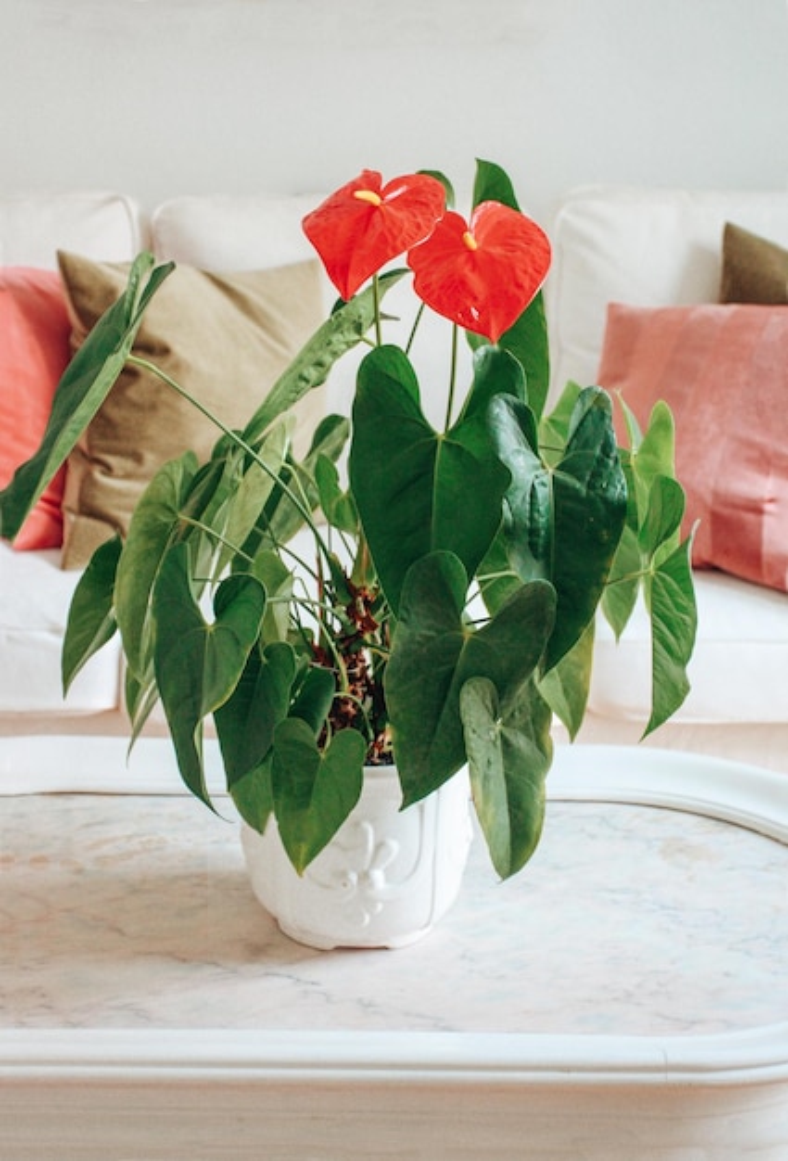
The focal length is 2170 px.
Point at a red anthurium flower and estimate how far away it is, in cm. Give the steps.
Position in the image: (481, 267)
Opposite edges: (419, 295), (547, 240)
Span in the image = √((547 − 419)² + (295 − 240)²) = 139 px
Real span ≈ 9.5 cm
Distance from the camera = focal length × real span / span in the image = 2170 × 9.5 / 139 = 148.3 cm
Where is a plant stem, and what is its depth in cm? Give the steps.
Position in the image: (238, 444)
Opposite edges: (130, 355), (329, 551)
Span in the image = √((329 − 130)² + (551 − 355)²) = 279 px
Real span ≈ 21.1 cm
Distance from the camera = focal length × real span / span in the image = 2170 × 21.1 / 279 = 164.1 cm
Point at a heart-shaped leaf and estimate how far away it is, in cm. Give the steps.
Position in the image: (564, 507)
Opposite edges: (557, 663), (583, 392)
Span in the image = √((583 − 557)² + (663 − 392)²) = 272 px
Real span ≈ 18.4 cm
Distance from the camera = focal length × real span / span in the image = 2170 × 18.4 / 272 = 146.8 cm
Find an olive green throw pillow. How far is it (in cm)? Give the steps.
Position in the image: (199, 357)
Opposite edges: (65, 564), (295, 264)
Span in the image = √((295 − 65)² + (564 − 264)²) = 378 px
Real span ≈ 51.3 cm
Distance from the camera = focal length × real span / span in the image = 2170 × 51.3 / 378 = 294.5 cm
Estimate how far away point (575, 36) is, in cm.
356.6
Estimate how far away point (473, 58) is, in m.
3.573
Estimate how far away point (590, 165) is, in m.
3.638
